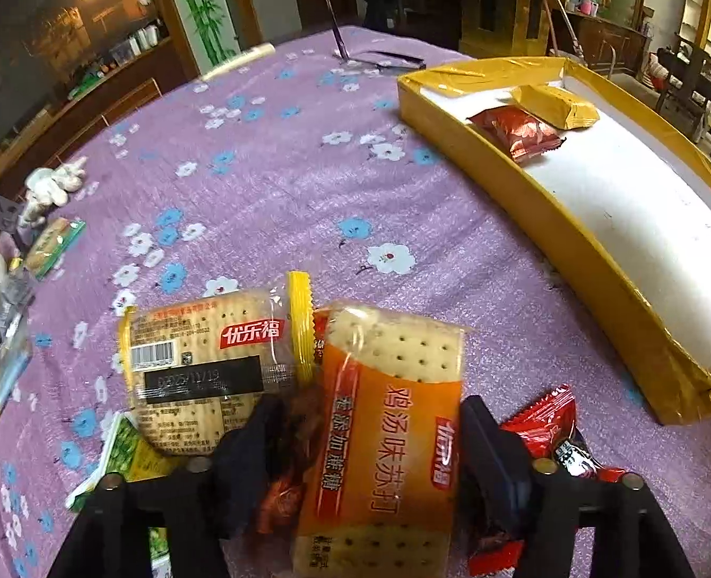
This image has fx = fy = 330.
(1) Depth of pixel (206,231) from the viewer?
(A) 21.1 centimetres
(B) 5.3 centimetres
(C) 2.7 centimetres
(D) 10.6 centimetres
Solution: A
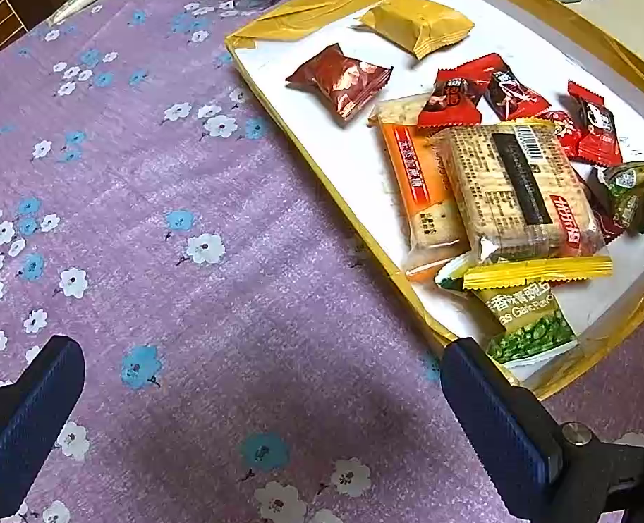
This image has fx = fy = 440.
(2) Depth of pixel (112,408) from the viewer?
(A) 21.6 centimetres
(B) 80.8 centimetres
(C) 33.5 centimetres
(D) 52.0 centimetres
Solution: A
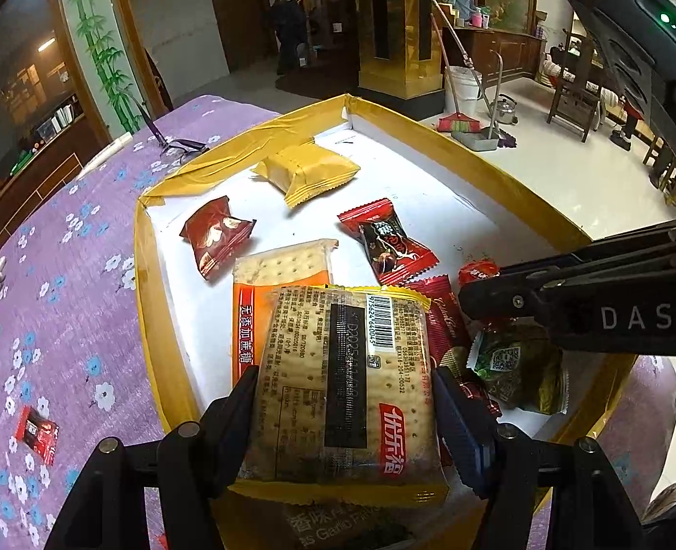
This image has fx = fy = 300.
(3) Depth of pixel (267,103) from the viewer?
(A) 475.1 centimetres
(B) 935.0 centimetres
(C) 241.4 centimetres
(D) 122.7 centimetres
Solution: C
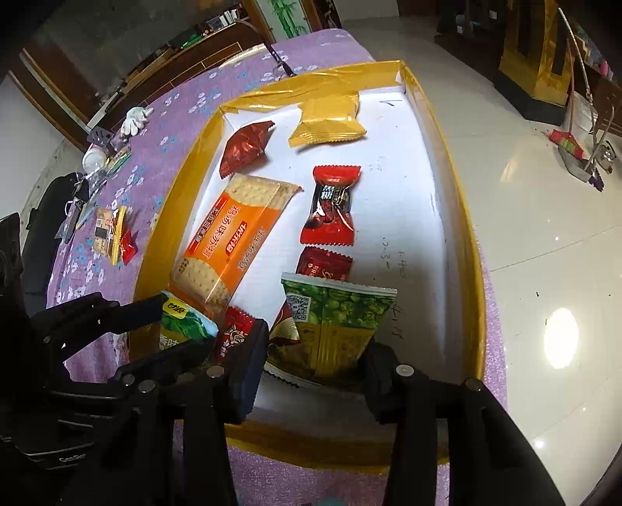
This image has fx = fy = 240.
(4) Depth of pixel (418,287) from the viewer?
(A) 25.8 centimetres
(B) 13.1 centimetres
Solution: B
